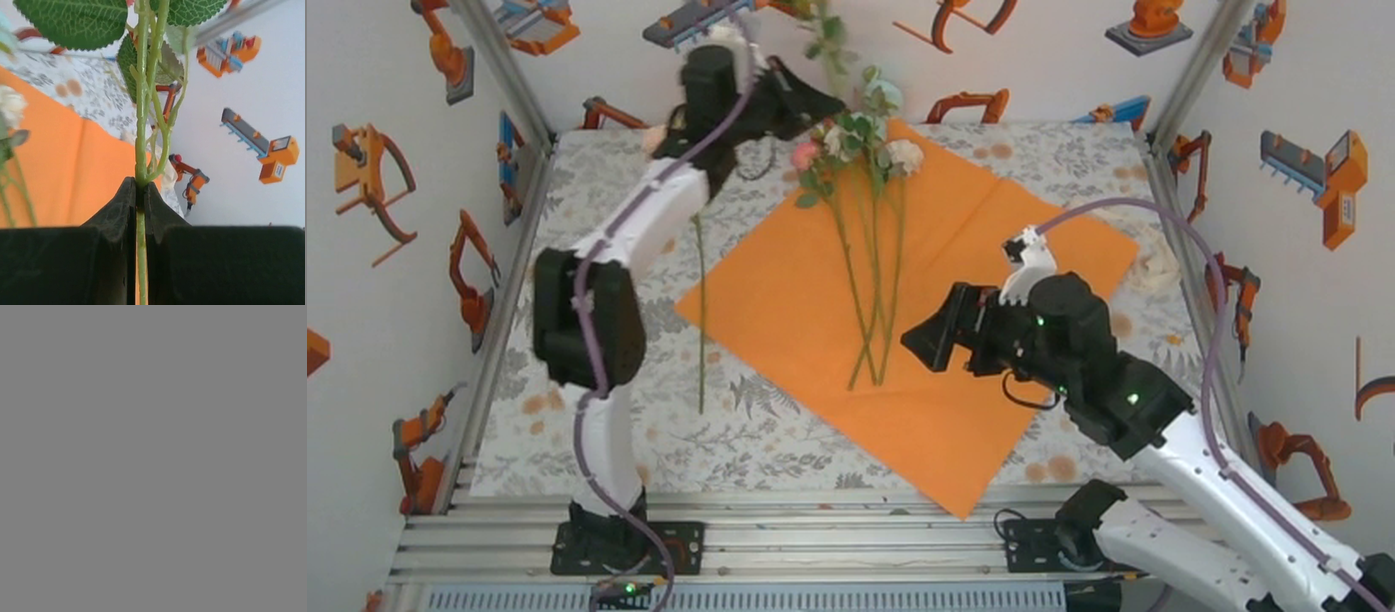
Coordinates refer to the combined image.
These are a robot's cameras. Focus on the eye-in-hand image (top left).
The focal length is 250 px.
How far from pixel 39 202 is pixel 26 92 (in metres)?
0.187

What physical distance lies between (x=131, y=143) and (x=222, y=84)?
31.1cm

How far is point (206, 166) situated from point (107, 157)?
0.364m

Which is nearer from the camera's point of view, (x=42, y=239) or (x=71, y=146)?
(x=42, y=239)

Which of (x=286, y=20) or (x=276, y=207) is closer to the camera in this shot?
(x=286, y=20)

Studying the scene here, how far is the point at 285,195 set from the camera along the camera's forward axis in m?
0.711

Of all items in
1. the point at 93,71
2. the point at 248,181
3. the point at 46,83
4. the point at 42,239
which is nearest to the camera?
the point at 42,239

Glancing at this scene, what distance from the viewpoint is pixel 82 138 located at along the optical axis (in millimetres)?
497

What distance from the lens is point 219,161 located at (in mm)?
770

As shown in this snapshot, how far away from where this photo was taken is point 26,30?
39.0cm

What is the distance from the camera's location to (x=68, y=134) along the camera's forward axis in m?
0.468

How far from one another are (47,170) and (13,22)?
233 mm

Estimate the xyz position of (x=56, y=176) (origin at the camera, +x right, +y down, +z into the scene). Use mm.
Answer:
(-165, 41, 420)

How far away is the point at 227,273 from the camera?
0.030 metres

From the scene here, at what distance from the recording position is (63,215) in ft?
1.347

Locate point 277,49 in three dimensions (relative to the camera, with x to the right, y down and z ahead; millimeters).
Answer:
(313, -258, 639)

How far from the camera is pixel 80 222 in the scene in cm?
43.6
